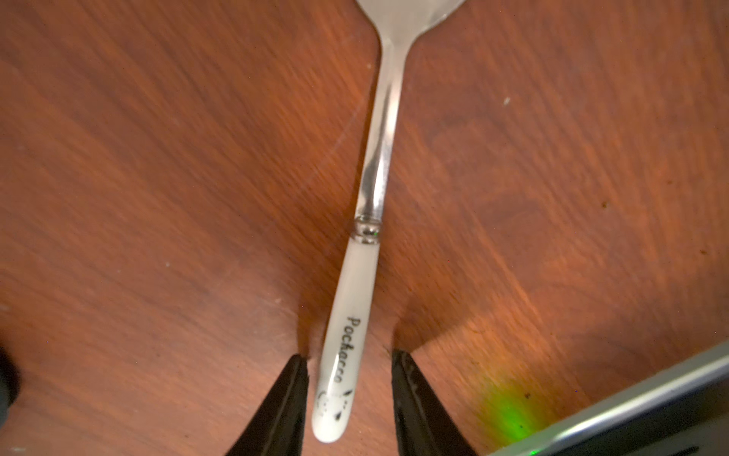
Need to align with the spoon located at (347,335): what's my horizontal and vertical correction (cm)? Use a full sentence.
To point right at the spoon located at (347,335), I need to shift 0.2 cm left and 2.3 cm up.
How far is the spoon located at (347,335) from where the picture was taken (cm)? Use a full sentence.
From the viewpoint of this photo, the spoon located at (347,335) is 8.0 cm away.
